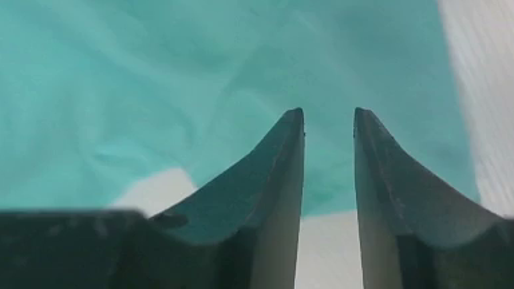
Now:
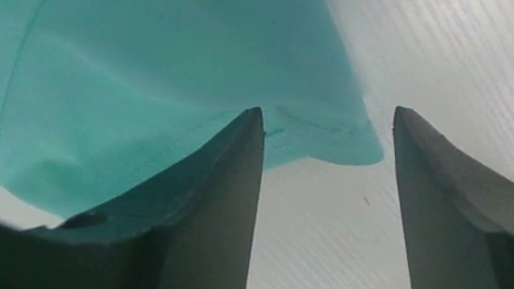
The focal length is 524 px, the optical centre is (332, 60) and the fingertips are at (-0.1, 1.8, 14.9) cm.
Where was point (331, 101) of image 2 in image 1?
[449, 164]
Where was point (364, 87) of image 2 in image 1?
[477, 158]
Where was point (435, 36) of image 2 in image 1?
out of view
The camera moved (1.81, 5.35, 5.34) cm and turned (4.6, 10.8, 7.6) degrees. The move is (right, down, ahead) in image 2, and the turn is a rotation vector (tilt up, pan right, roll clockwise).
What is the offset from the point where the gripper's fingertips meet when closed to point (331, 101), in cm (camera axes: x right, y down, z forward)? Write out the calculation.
Same point in image 1: (449, 164)
Lens distortion: small
With the camera's turn undone = (449, 164) rotated by (-4.6, -10.8, -7.6) degrees = (365, 195)
Parallax in y = 195 - 101 = 94 px
Pixels from centre = 195 - 60 = 135 px
Depth = (focal length * move down - pixels from centre * move ahead) / parallax = (524 * 5.35 - 135 * 5.34) / 94 = (2803.4 - 720.9) / 94 = 2082.5 / 94 = 22.2 cm
Right of the camera = (x - centre x) * depth / focal length = (331 - 332) * 22.2 / 524 = 0.0 cm
Down from the camera = (y - centre y) * depth / focal length = (101 - 60) * 22.2 / 524 = 1.7 cm
From the fingertips = (right, down, depth) - fingertips = (0.0, 1.7, 22.2) - (-0.1, 1.8, 14.9) = (0.1, -0.1, 7.3) cm
Between the fingers? no
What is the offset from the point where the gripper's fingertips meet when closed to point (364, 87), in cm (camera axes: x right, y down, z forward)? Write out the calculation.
Same point in image 1: (477, 158)
Lens distortion: small
With the camera's turn undone = (477, 158) rotated by (-4.6, -10.8, -7.6) degrees = (391, 185)
Parallax in y = 185 - 87 = 98 px
Pixels from centre = 185 - 60 = 125 px
Depth = (focal length * move down - pixels from centre * move ahead) / parallax = (524 * 5.35 - 125 * 5.34) / 98 = (2803.4 - 667.5) / 98 = 2135.9 / 98 = 21.8 cm
Right of the camera = (x - centre x) * depth / focal length = (364 - 332) * 21.8 / 524 = 1.3 cm
Down from the camera = (y - centre y) * depth / focal length = (87 - 60) * 21.8 / 524 = 1.1 cm
From the fingertips = (right, down, depth) - fingertips = (1.3, 1.1, 21.8) - (-0.1, 1.8, 14.9) = (1.4, -0.7, 6.9) cm
Between the fingers? no
